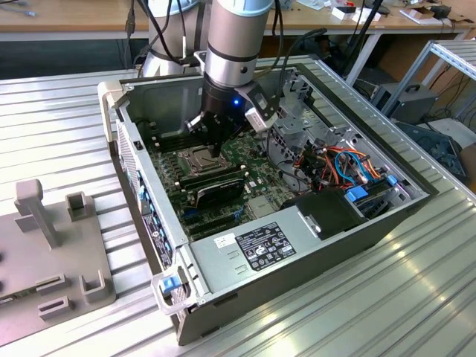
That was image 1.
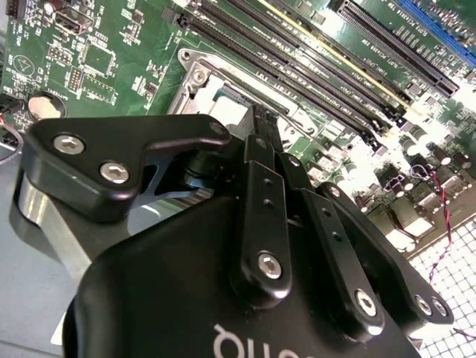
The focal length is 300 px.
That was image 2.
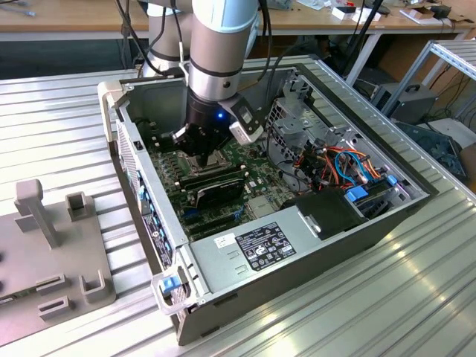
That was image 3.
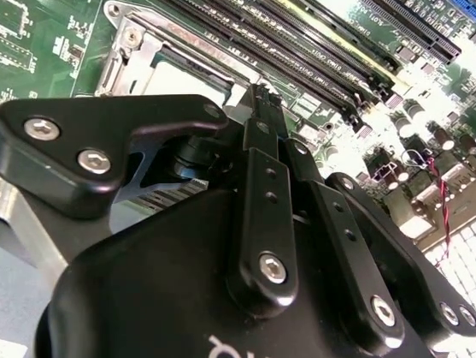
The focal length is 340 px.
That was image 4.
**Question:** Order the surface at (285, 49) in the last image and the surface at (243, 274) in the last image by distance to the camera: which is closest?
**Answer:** surface at (243, 274) in the last image

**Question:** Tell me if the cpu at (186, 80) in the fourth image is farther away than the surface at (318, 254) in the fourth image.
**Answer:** Yes.

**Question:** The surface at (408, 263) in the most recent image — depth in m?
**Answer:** 0.103

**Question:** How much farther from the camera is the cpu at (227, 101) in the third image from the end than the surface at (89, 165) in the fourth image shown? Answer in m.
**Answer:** 0.113

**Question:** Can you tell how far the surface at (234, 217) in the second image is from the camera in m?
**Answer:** 0.087

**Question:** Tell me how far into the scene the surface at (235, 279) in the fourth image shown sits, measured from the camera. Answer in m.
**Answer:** 0.067

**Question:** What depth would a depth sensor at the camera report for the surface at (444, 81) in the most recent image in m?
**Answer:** 0.176

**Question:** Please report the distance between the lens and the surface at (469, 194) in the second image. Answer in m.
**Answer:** 0.207

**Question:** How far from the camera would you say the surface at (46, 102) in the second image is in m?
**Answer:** 0.192

